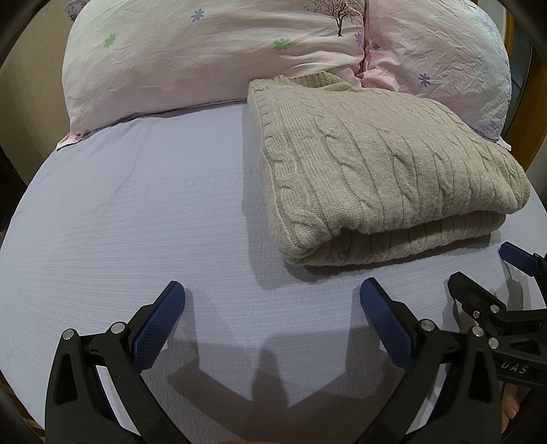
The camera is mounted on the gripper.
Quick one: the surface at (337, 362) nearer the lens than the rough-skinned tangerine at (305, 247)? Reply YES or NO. I don't see the rough-skinned tangerine anywhere in the frame.
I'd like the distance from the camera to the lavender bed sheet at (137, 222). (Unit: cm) The depth is 14.1 centimetres.
